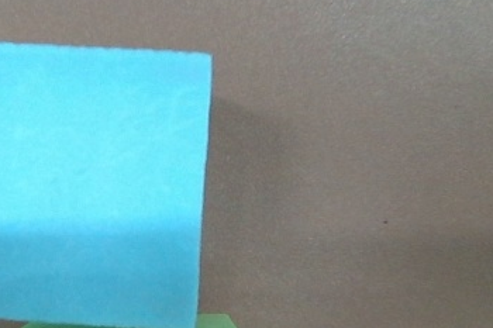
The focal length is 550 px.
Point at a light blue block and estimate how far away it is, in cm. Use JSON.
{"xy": [73, 147], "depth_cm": 10.7}
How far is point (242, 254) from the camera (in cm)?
17.6
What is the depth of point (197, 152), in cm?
10.7
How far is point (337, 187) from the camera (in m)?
0.173
